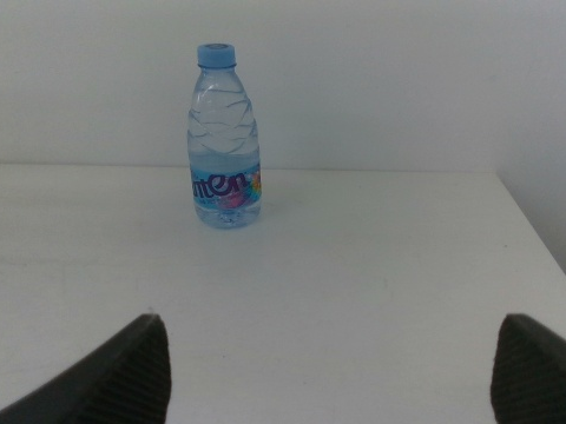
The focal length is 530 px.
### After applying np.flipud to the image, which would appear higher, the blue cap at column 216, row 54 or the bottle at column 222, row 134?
the bottle

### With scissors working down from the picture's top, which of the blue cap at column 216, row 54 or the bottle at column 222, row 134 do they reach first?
the blue cap

